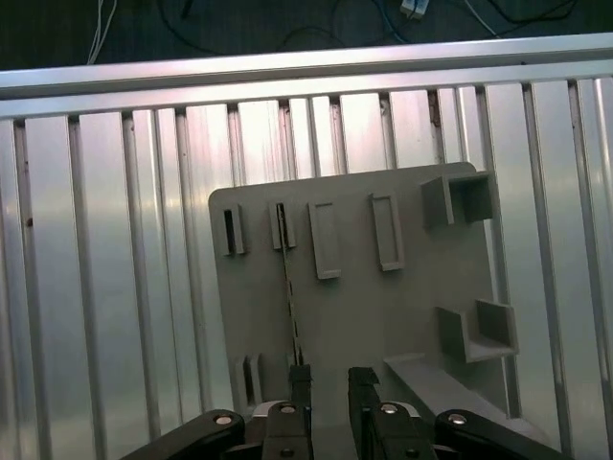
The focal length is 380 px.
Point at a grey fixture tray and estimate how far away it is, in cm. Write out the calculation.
Pixel: (388, 251)
Opposite edges: (225, 328), (491, 294)
Size in the image = sqrt((491 - 225)**2 + (328 - 294)**2) = 268 px
Physical size ~ 20.4 cm
Depth = focal length * physical size / size in the image = 380 * 20.4 / 268 = 28.9 cm
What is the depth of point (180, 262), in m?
0.286
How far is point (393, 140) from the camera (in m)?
0.302
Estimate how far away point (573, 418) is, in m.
0.300
